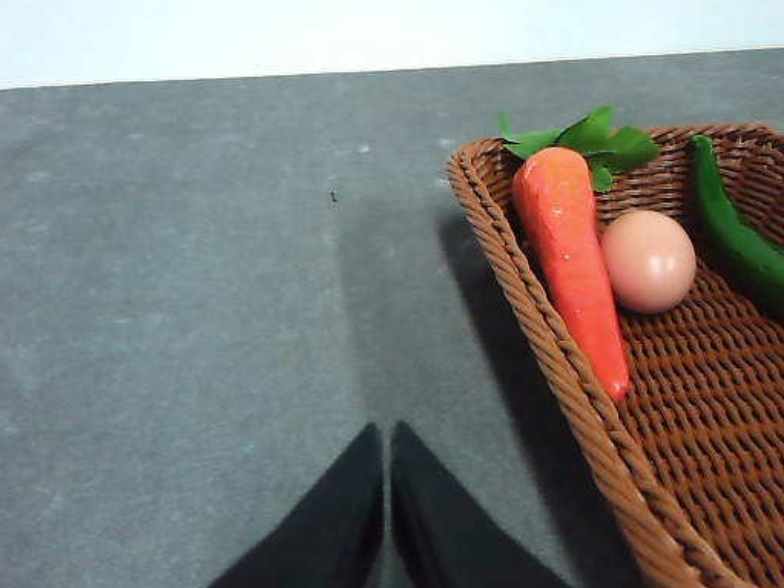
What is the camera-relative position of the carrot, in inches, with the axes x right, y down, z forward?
[3.2, -1.7, 13.4]

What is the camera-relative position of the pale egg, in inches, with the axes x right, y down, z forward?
[4.7, -0.3, 12.5]

